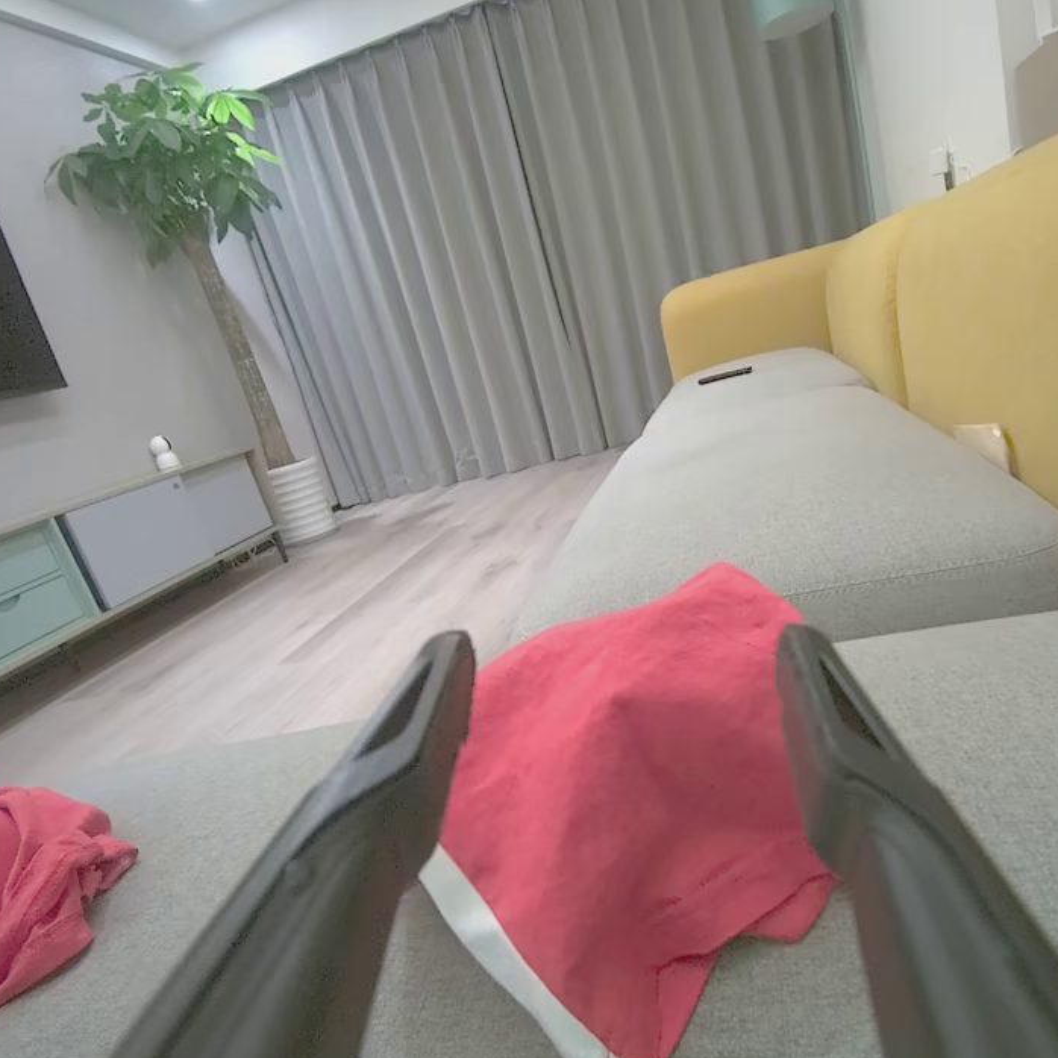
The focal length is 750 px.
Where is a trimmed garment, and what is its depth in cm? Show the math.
Location: (614, 790)
Endpoints: (517, 647), (768, 937)
Apparent size = sqrt((768 - 517)^2 + (937 - 647)^2) = 384 px
Actual size ≈ 13.0 cm
Distance from the camera = focal length * actual size / apparent size = 750 * 13.0 / 384 = 25.4 cm
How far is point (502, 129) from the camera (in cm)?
346.6
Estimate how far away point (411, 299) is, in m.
3.82
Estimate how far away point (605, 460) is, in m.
3.59
